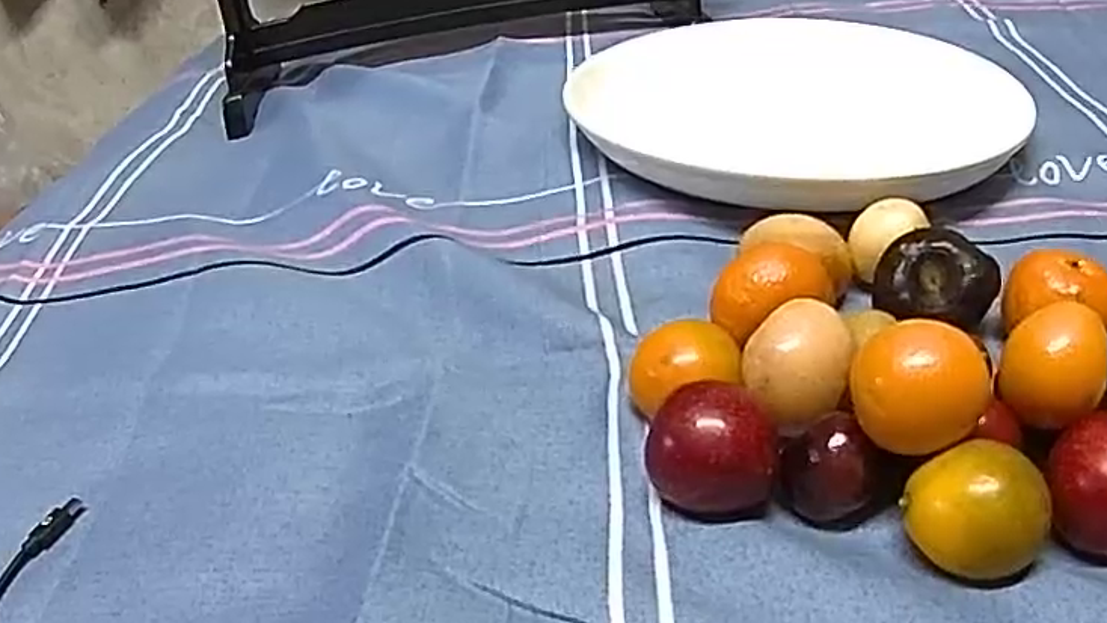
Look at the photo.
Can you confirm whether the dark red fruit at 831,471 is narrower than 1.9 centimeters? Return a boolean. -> False
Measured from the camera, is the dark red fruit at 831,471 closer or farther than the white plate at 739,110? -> Closer
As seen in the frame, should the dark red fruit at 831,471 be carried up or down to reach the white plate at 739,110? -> Up
